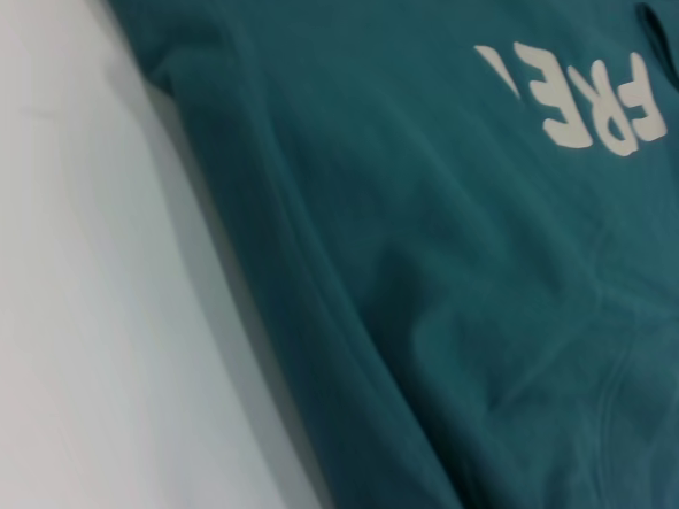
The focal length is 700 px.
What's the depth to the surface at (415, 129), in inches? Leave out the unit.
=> 9.5
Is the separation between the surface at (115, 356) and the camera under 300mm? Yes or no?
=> yes
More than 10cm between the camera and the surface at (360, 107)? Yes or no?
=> yes
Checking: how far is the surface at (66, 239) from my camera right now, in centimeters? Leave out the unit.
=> 17.2
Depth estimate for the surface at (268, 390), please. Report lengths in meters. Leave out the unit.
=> 0.187
